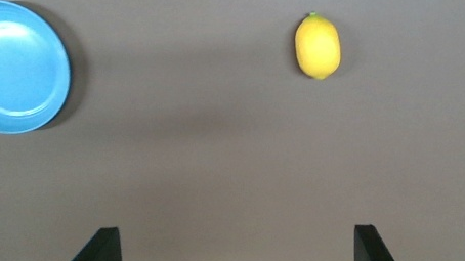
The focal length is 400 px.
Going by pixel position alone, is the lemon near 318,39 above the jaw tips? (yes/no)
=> yes
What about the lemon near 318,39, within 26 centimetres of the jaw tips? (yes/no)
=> no
